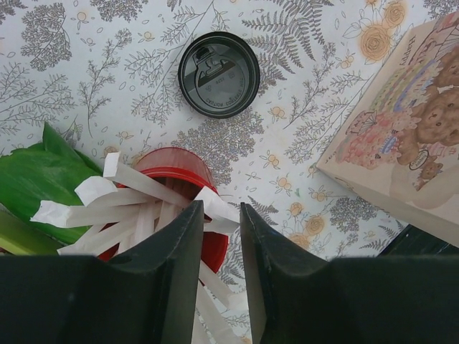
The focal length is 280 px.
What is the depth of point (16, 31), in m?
0.302
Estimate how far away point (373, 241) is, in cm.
41.8
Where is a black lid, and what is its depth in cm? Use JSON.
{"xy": [219, 68], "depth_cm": 32.0}
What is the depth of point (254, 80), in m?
0.326
